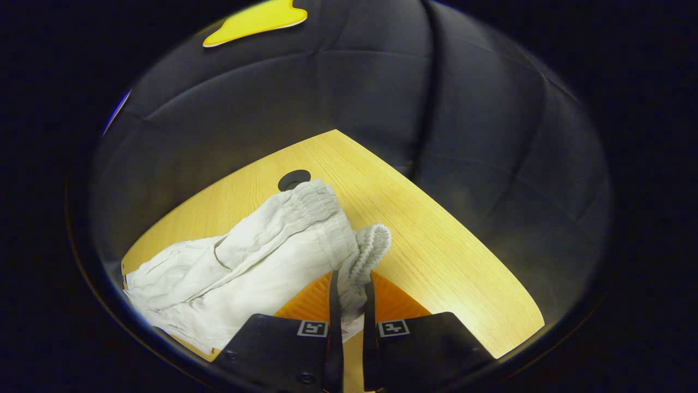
<question>Which is closer to where the photo was taken from, the light wooden desk at <436, 240> or the point at <242, 169>?</question>
<answer>The light wooden desk at <436, 240>, by the look of it.</answer>
<question>Need depth of the point at <205, 154> from the camera. No need to be exact.</question>
<answer>Estimated at 23 centimetres.</answer>
<question>Say which is nearer to the lens: the point at <414, 200> or the point at <437, 291>.</question>
<answer>The point at <437, 291> is closer.</answer>
<question>Let me know the depth of the point at <440, 214>. No need to be exact.</question>
<answer>Approximately 19 centimetres.</answer>
<question>Estimate the distance between the camera and the point at <346, 108>. No need to be exact.</question>
<answer>Its depth is about 33 centimetres.</answer>
<question>Give me the depth of the point at <237, 183>. No need to be exact.</question>
<answer>28 centimetres or so.</answer>
<question>Checking: how far is the light wooden desk at <436, 240> from the point at <237, 183>? No need to be exact.</question>
<answer>About 33 centimetres, straight-line.</answer>
